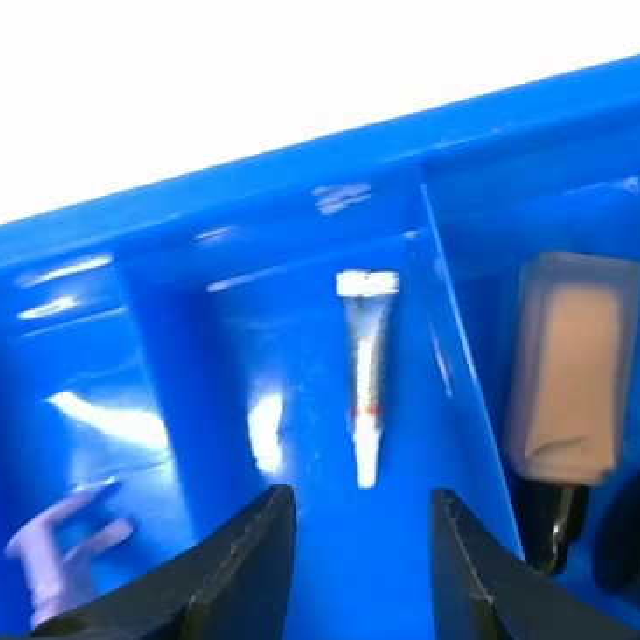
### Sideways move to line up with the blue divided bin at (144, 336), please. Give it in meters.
0.059 m to the left

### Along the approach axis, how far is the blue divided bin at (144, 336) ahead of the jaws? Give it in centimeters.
5.1 cm

